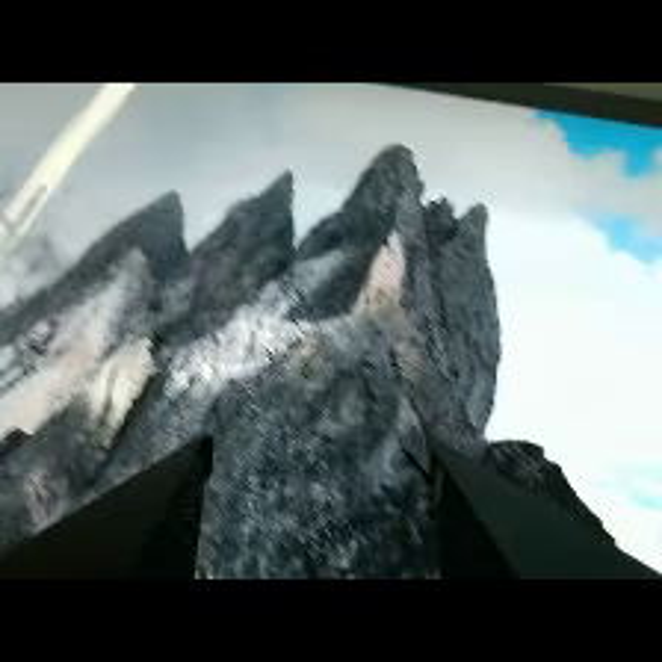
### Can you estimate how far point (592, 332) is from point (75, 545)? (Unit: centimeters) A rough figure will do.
Close to 67 centimeters.

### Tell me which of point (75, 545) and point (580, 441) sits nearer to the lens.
Point (75, 545) is nearer.

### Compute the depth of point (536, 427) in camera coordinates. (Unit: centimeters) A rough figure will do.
It's roughly 65 centimeters from the lens.

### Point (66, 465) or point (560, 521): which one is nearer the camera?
Point (560, 521), by the look of it.

